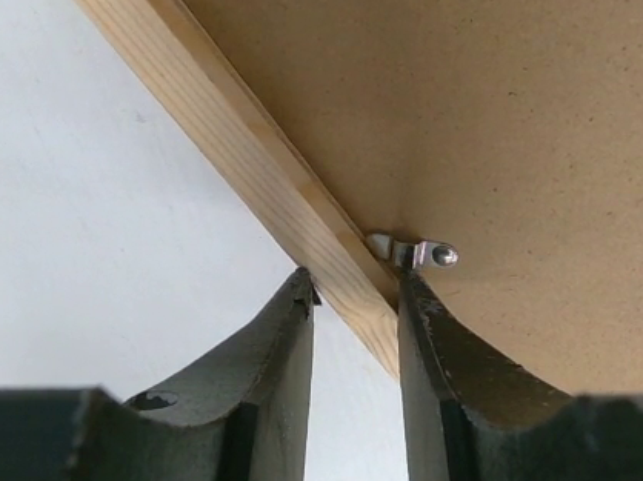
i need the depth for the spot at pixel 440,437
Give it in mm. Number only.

66

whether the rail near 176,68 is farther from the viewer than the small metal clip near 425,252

No.

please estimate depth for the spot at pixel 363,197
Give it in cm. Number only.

14.8

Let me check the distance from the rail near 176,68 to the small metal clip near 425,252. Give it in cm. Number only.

7.5

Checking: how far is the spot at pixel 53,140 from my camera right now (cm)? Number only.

16.8

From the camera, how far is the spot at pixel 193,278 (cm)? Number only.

18.8

